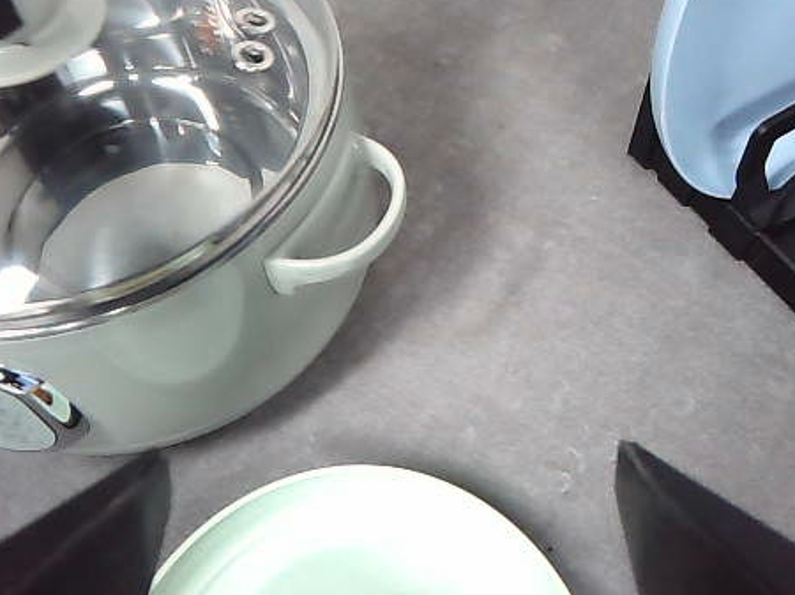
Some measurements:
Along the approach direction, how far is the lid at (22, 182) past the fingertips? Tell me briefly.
12.8 inches from the fingertips.

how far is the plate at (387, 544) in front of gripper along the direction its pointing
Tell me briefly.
Roughly 7.4 inches ahead of the tips.

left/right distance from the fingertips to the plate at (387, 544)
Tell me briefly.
Best guess: 0.1 inches to the left.

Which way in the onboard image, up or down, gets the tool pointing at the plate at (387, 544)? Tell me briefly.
That's a move down.

